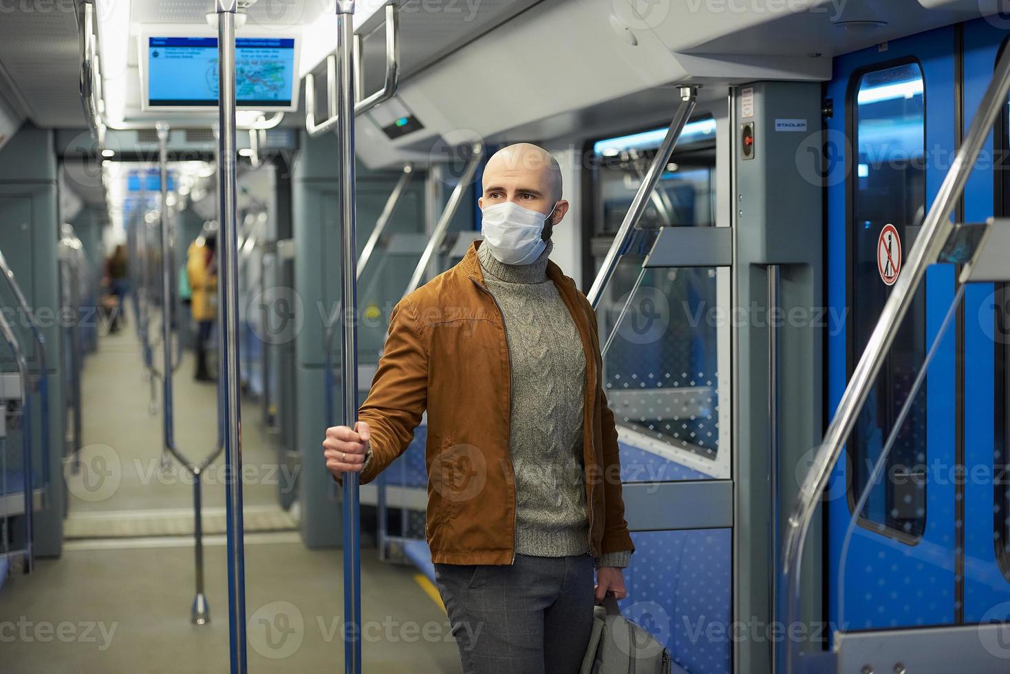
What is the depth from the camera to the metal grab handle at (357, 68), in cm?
333.4
